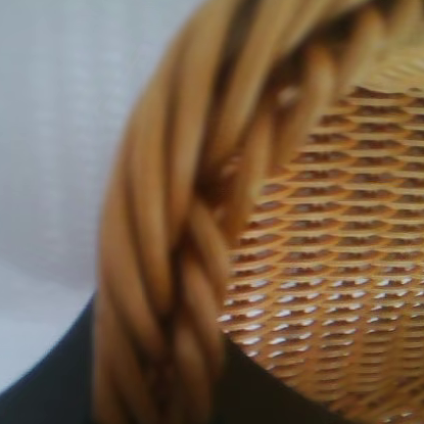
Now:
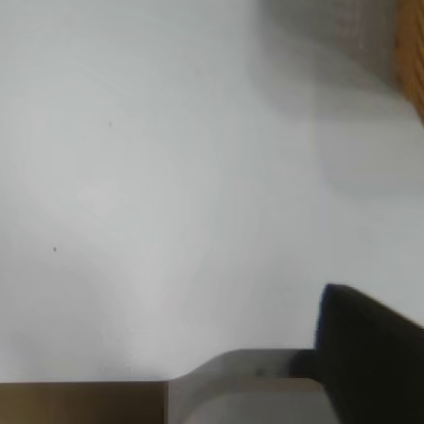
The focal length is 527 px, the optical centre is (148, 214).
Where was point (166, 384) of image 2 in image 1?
out of view
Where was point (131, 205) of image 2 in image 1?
out of view
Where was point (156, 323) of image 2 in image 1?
out of view
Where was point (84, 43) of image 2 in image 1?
out of view
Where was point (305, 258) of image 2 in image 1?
out of view
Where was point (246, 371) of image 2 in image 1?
out of view
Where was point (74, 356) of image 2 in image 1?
out of view
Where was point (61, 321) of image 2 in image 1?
out of view
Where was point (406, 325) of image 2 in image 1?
on the gripper
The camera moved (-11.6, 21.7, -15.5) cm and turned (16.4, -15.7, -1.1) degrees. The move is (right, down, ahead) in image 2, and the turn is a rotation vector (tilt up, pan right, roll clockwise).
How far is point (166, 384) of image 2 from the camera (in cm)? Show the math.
Match in image 1: out of view, so can't triangulate
Depth ≈ 36.1 cm
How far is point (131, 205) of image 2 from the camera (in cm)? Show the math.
Match in image 1: out of view, so can't triangulate
Depth ≈ 34.7 cm
